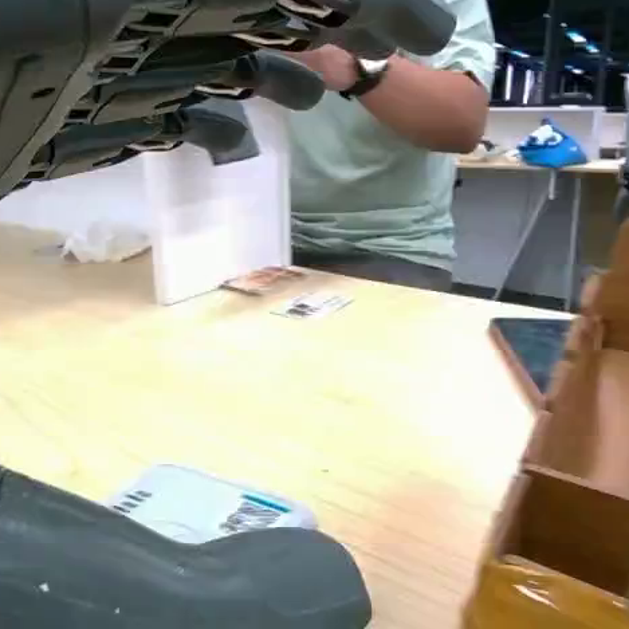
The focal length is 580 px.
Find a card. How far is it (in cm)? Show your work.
Position in the image: (318, 303)
Opposite edges: (273, 311), (352, 300)
Apparent span = sqrt((352 - 273)^2 + (311 - 300)^2) = 80 px
Actual span ≈ 8.2 cm
Depth = focal length * actual span / apparent span = 580 * 8.2 / 80 = 59.5 cm
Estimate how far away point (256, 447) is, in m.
0.323
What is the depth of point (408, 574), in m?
0.230
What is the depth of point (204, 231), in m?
0.577
